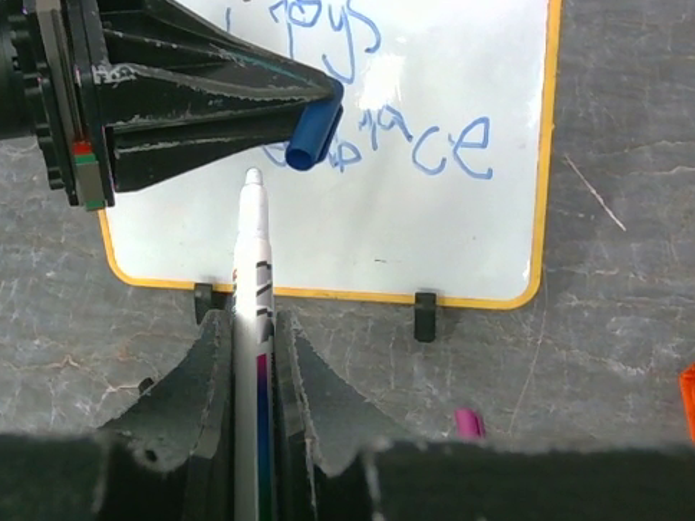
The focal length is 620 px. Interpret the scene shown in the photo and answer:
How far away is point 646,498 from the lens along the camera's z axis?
35 millimetres

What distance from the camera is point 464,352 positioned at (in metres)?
0.414

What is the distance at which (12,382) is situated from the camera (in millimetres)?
454

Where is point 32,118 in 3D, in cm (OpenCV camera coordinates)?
(-10.4, -4.7, 19.1)

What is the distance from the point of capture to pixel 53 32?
16.7cm

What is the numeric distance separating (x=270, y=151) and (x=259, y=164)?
12 millimetres

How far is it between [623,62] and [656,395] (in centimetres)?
24.9

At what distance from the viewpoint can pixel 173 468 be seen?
4.2 cm

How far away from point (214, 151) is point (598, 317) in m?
0.290

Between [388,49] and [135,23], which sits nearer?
[135,23]

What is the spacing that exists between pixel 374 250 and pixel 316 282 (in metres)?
0.046

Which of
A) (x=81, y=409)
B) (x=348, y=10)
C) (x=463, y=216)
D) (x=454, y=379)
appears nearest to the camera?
(x=348, y=10)

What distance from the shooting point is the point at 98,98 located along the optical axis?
7.16 inches

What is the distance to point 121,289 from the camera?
18.65 inches

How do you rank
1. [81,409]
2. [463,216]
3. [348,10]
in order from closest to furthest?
[348,10] < [463,216] < [81,409]

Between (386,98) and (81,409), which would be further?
(81,409)

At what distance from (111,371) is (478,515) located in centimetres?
45.7

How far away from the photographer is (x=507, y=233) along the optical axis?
1.221 feet

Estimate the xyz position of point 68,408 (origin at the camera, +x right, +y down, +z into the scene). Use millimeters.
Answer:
(-207, 110, 438)

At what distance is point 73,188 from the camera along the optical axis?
0.689 feet

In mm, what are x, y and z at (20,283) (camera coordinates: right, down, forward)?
(-275, 20, 491)

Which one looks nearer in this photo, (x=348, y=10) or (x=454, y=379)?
(x=348, y=10)

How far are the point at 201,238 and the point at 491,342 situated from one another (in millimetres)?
204
